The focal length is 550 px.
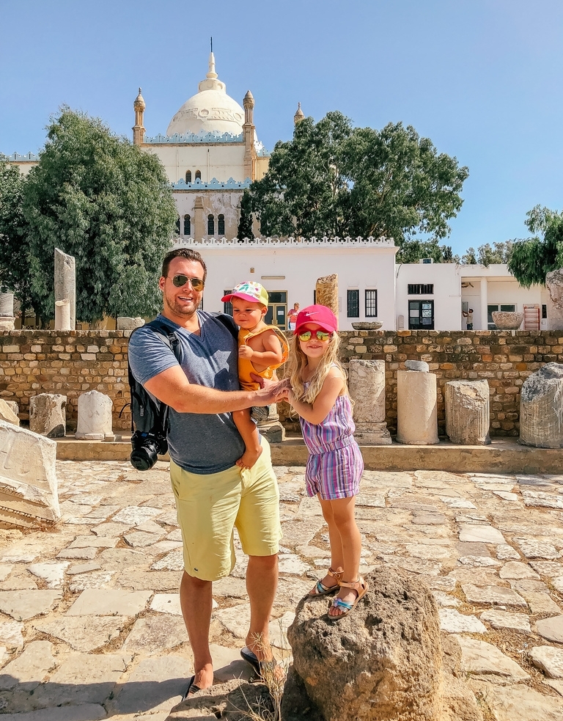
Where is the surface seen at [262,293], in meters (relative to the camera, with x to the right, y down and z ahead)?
(-0.09, -0.31, 2.59)

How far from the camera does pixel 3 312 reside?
14.3 m

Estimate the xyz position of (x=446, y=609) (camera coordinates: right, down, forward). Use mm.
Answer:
(1006, 1512, 3338)

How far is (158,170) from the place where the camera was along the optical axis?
950 inches

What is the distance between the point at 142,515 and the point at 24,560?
1295 millimetres

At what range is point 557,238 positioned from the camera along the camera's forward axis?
81.9ft

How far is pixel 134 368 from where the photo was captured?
7.25 ft

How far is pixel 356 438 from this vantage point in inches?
309

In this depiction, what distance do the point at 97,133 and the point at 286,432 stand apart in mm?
18028

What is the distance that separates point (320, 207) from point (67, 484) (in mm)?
26537

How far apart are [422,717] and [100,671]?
5.18 ft

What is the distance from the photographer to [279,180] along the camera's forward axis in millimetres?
31359

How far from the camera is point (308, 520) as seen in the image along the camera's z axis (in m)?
5.13

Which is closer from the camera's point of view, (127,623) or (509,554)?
(127,623)

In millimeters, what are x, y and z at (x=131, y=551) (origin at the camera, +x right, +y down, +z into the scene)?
(-1187, 1509, 4344)

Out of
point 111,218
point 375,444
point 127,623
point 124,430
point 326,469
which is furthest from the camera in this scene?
point 111,218

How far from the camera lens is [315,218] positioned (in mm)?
30500

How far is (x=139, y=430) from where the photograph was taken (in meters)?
2.35

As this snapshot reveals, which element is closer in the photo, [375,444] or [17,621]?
[17,621]

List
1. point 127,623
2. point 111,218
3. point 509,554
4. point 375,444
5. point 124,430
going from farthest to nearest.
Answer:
point 111,218, point 124,430, point 375,444, point 509,554, point 127,623

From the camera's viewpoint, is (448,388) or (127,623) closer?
(127,623)

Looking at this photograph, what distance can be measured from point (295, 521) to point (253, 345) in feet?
10.1

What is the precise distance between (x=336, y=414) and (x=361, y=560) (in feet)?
6.41
